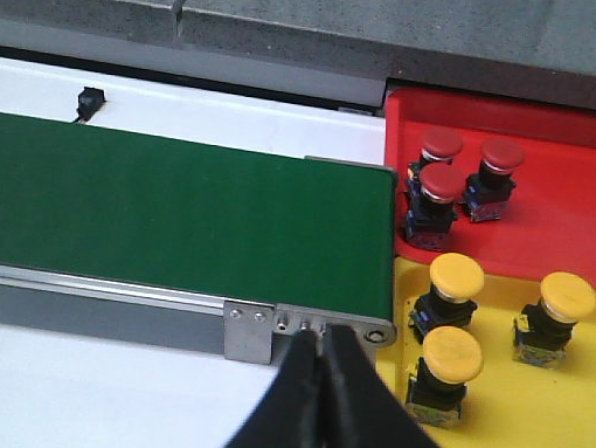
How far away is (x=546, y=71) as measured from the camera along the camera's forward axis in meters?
0.56

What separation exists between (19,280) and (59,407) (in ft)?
0.29

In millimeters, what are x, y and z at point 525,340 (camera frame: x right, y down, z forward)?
(165, 85, 416)

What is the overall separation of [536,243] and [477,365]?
0.702 ft

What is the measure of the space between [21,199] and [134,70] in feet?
0.93

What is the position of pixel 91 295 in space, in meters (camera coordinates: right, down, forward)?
(-0.135, 0.047, 0.387)

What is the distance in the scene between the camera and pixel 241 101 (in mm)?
643

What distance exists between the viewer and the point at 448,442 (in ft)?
1.27

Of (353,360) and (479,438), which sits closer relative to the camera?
(353,360)

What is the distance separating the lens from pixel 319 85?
0.63 meters

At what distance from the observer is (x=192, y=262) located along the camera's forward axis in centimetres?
39.2

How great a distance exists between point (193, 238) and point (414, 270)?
175 millimetres

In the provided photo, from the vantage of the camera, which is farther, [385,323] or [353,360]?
[385,323]

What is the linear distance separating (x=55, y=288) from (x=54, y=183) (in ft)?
0.29

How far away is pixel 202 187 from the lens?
17.40 inches

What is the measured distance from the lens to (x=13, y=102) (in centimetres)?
61.0

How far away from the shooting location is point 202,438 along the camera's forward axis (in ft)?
1.25

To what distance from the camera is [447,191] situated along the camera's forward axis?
1.474 feet

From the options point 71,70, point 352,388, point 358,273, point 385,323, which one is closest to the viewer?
point 352,388

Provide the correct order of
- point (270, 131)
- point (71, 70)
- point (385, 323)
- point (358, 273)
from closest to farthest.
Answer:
point (385, 323), point (358, 273), point (270, 131), point (71, 70)

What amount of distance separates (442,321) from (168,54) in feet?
1.36

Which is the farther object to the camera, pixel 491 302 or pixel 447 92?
pixel 447 92

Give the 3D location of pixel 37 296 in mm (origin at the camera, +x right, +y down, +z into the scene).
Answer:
(-197, 55, 449)
